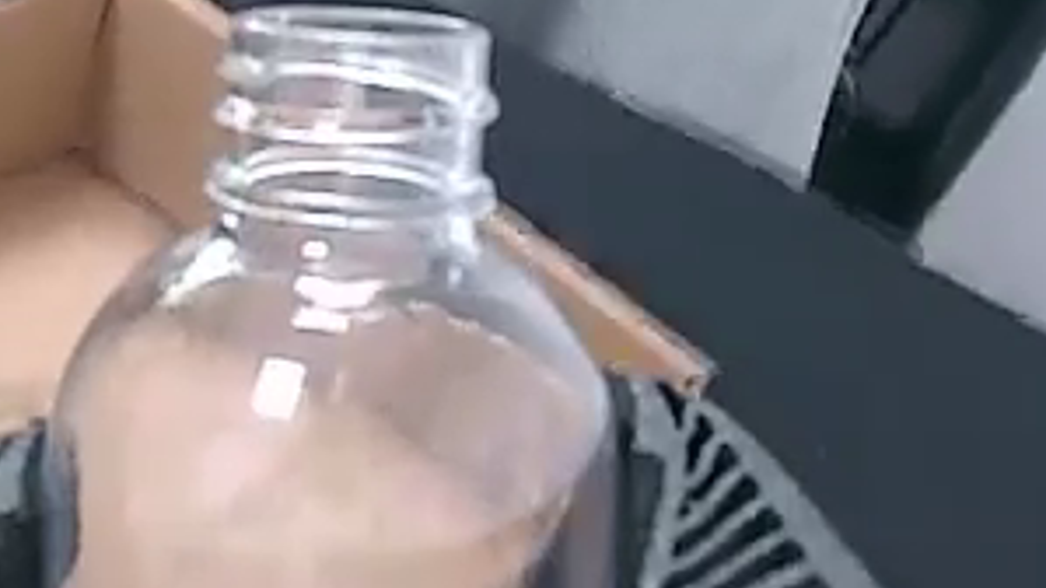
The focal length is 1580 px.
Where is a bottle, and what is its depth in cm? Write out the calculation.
Location: (330, 530)
Endpoints: (50, 522), (610, 540)
Apparent size = sqrt((610 - 50)^2 + (540 - 522)^2) = 560 px
Actual size ≈ 4.1 cm
Depth = focal length * actual size / apparent size = 1580 * 4.1 / 560 = 11.6 cm
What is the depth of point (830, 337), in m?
0.410
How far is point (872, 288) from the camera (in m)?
0.436
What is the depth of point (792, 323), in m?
0.409
